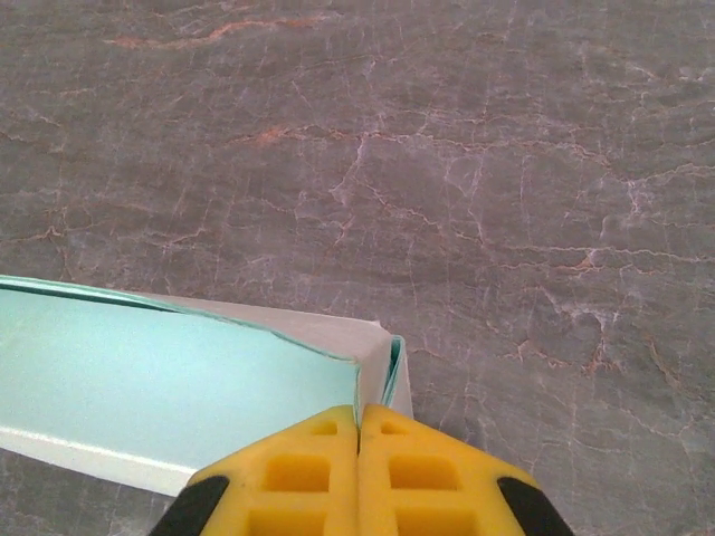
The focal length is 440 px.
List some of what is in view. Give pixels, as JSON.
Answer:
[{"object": "paper box", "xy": [168, 369]}]

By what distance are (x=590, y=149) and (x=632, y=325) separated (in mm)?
97

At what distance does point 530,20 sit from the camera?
274mm

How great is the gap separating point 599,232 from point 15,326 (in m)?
0.24

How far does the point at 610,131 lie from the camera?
23.4 cm

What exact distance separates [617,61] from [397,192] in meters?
0.15

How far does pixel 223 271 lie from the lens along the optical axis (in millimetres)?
243

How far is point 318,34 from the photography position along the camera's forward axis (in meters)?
0.30

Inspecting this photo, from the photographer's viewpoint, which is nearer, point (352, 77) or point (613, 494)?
point (613, 494)

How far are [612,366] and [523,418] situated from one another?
0.150ft

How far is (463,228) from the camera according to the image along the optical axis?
0.23m

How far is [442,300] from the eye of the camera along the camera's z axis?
21.5 centimetres

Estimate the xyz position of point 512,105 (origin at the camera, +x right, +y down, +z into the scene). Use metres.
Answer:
(0.087, -0.092, 0.252)

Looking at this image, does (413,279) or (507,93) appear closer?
(413,279)

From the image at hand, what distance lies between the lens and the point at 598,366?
191mm

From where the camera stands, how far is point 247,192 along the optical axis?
0.26 metres

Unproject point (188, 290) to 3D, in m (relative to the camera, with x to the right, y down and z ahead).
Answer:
(-0.097, 0.015, 0.242)
